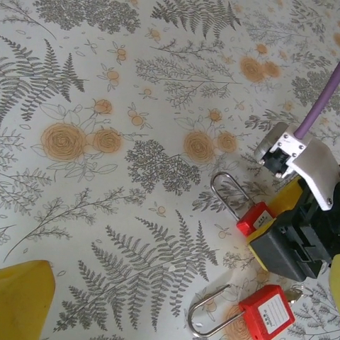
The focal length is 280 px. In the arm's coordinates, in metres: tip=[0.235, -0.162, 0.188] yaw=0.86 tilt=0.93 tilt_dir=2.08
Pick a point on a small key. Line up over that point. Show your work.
Small key: at (296, 292)
Where the gripper would land: (106, 281)
Error right in the picture ≈ 0.211 m
Error up in the picture ≈ -0.012 m
Picture right, in the arm's axes = (cos(yaw), sin(yaw)) = (cos(0.86), sin(0.86)) = (0.652, 0.758)
Picture up, in the arm's axes = (-sin(yaw), cos(yaw)) = (-0.758, 0.652)
Move = error right × picture right + error up × picture up = 0.211 × (0.652, 0.758) + (-0.012) × (-0.758, 0.652) = (0.147, 0.152) m
New position = tip + move = (0.235, -0.162) + (0.147, 0.152) = (0.382, -0.010) m
Length of the move = √(0.147² + 0.152²) = 0.211 m
Lined up before moving (within 0.02 m)? 0.211 ≥ 0.02, so no
